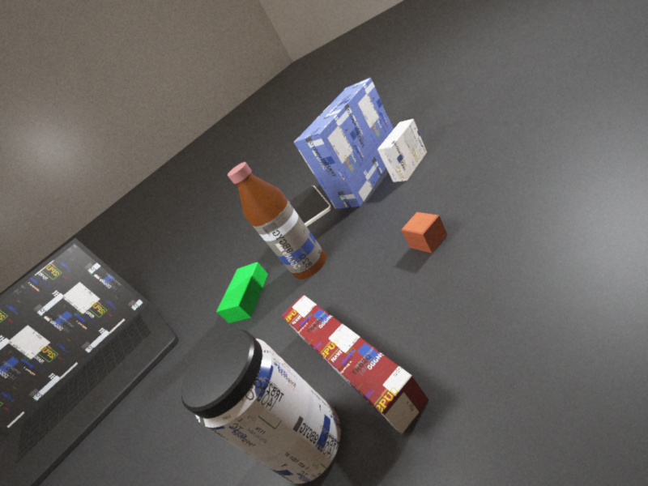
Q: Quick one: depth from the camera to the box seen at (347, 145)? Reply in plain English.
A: That's 58.1 cm.
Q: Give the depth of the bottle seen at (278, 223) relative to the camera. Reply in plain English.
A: Looks like 47.3 cm.
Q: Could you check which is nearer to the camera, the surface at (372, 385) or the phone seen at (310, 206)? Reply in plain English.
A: The surface at (372, 385) is nearer the lens.
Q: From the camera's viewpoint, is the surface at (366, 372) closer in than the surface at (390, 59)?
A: Yes.
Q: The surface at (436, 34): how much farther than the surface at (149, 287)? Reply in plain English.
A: 39.2 cm behind.
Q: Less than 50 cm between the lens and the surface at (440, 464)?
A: Yes.
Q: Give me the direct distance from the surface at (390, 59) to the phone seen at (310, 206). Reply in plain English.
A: The distance is about 94.3 cm.
